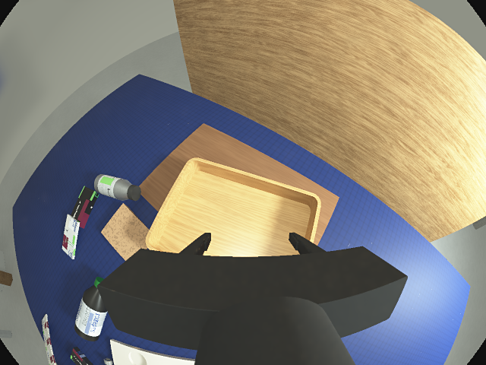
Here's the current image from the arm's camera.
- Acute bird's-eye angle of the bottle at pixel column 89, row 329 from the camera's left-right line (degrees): 68
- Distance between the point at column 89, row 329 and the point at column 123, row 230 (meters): 0.217
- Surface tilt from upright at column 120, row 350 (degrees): 90
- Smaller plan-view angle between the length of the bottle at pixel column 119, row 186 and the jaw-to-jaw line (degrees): 11
